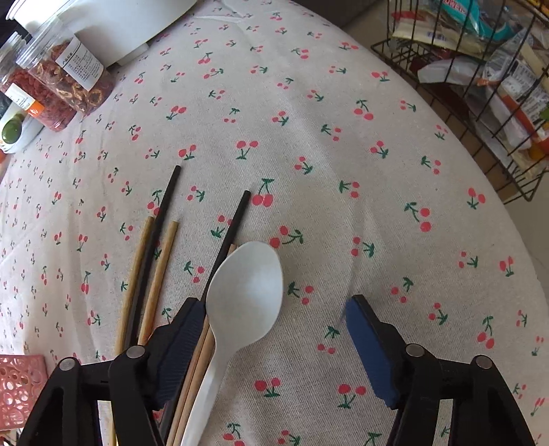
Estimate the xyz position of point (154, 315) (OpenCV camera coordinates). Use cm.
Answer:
(-7.4, 5.2, 13.6)

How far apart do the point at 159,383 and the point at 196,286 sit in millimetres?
77

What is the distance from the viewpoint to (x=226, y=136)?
15.9cm

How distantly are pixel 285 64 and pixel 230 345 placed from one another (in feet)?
0.645

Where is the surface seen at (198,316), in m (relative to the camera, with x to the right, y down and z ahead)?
(-0.035, 0.038, 0.106)

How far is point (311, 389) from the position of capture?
110 millimetres

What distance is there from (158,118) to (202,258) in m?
0.125

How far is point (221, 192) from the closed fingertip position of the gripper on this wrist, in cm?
7.1

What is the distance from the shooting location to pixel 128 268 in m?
0.148

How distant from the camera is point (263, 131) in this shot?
0.155 m

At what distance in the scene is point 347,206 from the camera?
132 millimetres

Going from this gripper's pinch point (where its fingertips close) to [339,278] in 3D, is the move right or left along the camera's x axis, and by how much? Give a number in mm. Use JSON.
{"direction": "right", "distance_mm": 31}

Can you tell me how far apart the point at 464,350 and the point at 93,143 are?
0.327 m

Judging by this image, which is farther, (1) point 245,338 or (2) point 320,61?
(2) point 320,61

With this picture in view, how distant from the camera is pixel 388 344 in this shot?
3.03 inches

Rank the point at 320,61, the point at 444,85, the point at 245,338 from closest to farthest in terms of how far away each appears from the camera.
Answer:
1. the point at 245,338
2. the point at 320,61
3. the point at 444,85

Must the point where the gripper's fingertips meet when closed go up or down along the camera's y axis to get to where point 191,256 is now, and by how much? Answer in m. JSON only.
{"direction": "up", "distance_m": 0.022}

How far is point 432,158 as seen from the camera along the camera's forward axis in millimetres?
128

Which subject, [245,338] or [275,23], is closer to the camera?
[245,338]

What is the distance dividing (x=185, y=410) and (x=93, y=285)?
0.110 meters

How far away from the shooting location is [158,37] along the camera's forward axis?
217 mm

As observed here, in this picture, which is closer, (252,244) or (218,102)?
(252,244)

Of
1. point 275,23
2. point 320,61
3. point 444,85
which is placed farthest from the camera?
point 444,85

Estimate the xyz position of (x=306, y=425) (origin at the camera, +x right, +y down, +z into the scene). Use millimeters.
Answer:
(16, 102, 105)

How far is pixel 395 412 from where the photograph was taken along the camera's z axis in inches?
3.80

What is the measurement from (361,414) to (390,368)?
0.204ft

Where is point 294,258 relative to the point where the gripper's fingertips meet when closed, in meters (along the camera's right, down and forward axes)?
(0.009, -0.022, 0.002)
